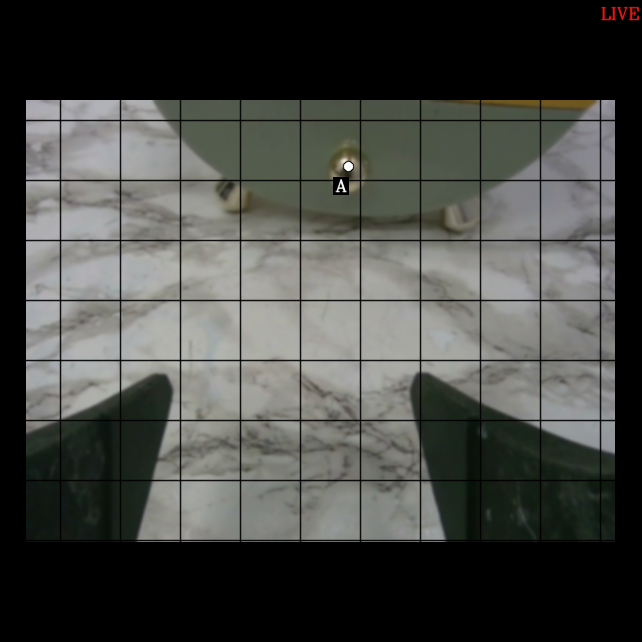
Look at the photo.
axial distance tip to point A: 12.4 cm
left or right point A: right
